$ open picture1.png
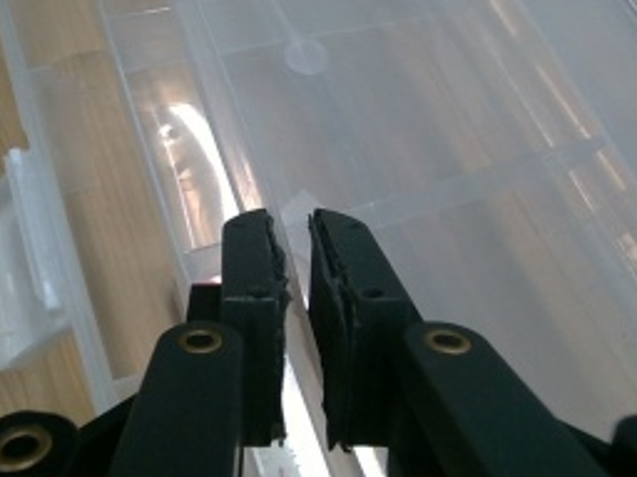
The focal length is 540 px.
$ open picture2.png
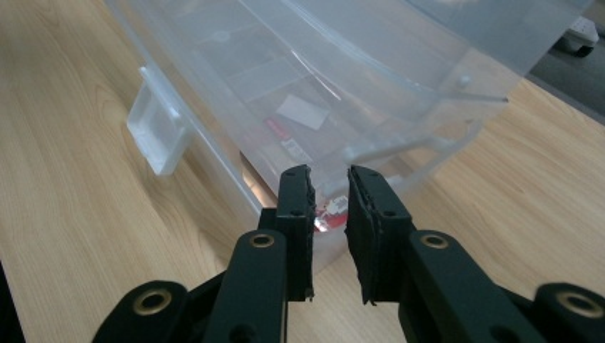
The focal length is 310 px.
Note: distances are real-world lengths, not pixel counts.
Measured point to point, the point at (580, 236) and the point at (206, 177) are thirty-six centimetres apart.
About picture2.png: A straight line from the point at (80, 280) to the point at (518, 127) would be forty-eight centimetres long.
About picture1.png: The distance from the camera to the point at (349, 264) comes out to nine centimetres.
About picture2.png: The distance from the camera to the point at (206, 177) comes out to thirty centimetres.
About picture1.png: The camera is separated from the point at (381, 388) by eight centimetres.
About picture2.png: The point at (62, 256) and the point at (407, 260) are twenty-eight centimetres apart.
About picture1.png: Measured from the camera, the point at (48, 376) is twenty-four centimetres away.
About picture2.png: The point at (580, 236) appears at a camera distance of thirty centimetres.
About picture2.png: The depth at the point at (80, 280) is twenty-four centimetres.
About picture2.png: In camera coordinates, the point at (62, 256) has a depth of twenty-five centimetres.
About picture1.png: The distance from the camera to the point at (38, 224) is seventeen centimetres.
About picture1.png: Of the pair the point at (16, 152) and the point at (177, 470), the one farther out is the point at (16, 152).
